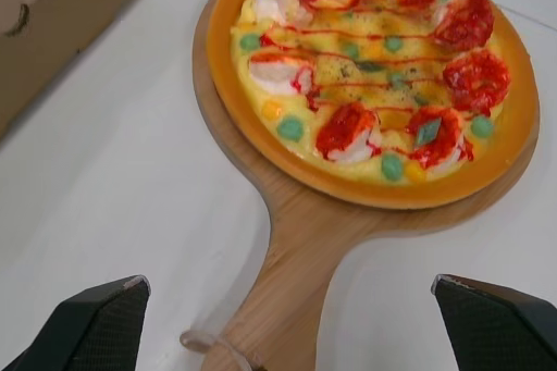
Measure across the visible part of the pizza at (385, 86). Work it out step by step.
True span ≈ 14.3 cm
Edge pixels: (243, 86), (511, 86)
Apparent span = 511 − 243 = 268 px
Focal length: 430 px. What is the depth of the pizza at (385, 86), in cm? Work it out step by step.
Depth = focal length × true span / apparent span = 430 × 14.3 / 268 = 22.9 cm
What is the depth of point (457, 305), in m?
0.10
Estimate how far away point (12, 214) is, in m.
0.21
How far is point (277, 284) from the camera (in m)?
0.20
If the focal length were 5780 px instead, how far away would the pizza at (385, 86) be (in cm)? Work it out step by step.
Depth = focal length × true span / apparent span = 5780 × 14.3 / 268 = 308.4 cm
